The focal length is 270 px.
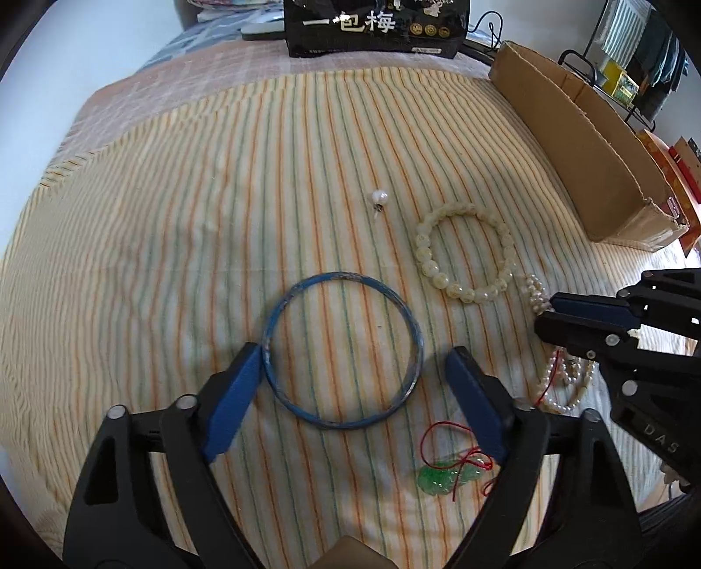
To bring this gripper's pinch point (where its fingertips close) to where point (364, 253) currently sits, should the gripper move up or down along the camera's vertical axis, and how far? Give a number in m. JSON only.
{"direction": "up", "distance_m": 0.046}

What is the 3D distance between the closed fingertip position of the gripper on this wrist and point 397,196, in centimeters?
8.4

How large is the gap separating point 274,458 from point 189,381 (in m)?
0.05

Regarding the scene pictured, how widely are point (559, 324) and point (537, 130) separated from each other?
19.1 centimetres

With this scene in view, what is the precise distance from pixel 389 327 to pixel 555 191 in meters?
0.17

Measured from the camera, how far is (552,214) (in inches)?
5.84

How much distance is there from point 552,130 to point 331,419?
0.865 feet

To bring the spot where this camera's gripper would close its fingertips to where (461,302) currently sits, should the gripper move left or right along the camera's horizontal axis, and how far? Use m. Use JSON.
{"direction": "right", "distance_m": 0.053}

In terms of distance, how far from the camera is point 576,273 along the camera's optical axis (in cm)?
13.1

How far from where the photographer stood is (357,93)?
0.622 ft

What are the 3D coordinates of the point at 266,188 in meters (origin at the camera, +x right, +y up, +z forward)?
(-0.049, 0.050, 0.144)

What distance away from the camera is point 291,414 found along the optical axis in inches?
3.90

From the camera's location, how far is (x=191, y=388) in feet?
0.32

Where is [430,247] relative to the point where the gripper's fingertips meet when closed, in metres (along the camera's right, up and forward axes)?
(0.040, 0.049, 0.002)

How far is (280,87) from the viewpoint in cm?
19.2

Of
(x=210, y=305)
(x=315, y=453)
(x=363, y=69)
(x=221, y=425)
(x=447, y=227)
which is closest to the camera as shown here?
(x=221, y=425)

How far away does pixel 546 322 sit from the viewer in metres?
0.11

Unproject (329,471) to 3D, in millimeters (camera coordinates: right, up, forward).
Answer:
(-9, -81, 90)

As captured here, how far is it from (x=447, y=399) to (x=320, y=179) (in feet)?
0.43

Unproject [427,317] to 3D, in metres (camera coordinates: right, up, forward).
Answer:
(0.034, -0.019, 0.118)

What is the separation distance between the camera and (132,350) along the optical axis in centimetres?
10.1

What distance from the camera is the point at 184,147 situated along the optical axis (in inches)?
6.23

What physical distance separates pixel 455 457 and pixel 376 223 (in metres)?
0.12

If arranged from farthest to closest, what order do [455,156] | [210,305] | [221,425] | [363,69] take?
[363,69], [455,156], [210,305], [221,425]

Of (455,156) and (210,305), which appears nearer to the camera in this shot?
(210,305)

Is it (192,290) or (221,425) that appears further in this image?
(192,290)

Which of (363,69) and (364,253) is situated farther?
(363,69)
